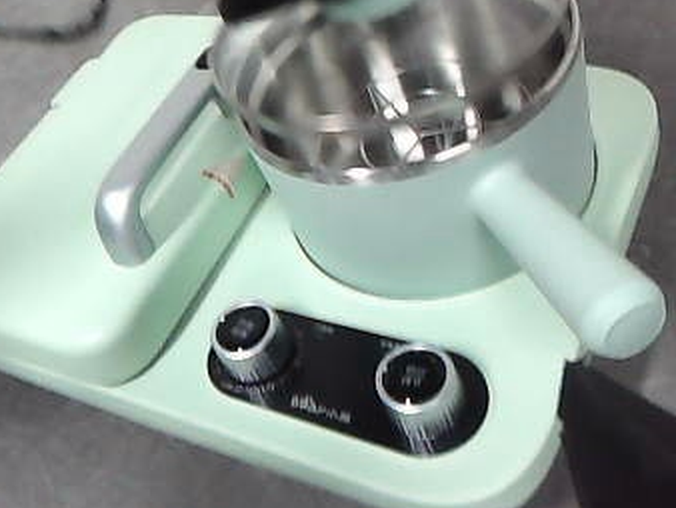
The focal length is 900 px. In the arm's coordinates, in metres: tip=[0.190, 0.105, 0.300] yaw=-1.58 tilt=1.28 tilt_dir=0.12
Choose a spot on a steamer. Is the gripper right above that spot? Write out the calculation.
Steamer: pixel (451, 213)
Spot straight below the gripper: below the picture
Gap right in the picture: about 0.021 m
Gap up in the picture: about 0.198 m
Picture right, in the arm's axes = (cos(yaw), sin(yaw)) = (cos(-1.58), sin(-1.58)) = (-0.009, -1.000)
Picture up, in the arm's axes = (-sin(yaw), cos(yaw)) = (1.000, -0.009)
Move = gap right * picture right + gap up * picture up = 0.021 * (-0.009, -1.000) + 0.198 * (1.000, -0.009) = (0.198, -0.023) m
New position = tip + move = (0.190, 0.105) + (0.198, -0.023) = (0.388, 0.082) m
Distance to move = sqrt(0.198^2 + (-0.023)^2) = 0.199 m
Lined up (within 0.02 m)? 0.199 >= 0.02, so no
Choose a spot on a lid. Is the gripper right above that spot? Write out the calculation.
Lid: pixel (531, 3)
Spot straight below the gripper: below the picture
Gap right in the picture: about 0.078 m
Gap up in the picture: about 0.280 m
Picture right, in the arm's axes = (cos(yaw), sin(yaw)) = (cos(-1.58), sin(-1.58)) = (-0.009, -1.000)
Picture up, in the arm's axes = (-sin(yaw), cos(yaw)) = (1.000, -0.009)
Move = gap right * picture right + gap up * picture up = 0.078 * (-0.009, -1.000) + 0.280 * (1.000, -0.009) = (0.279, -0.081) m
New position = tip + move = (0.190, 0.105) + (0.279, -0.081) = (0.469, 0.024) m
Distance to move = sqrt(0.279^2 + (-0.081)^2) = 0.291 m
Lined up (within 0.02 m)? 0.291 >= 0.02, so no
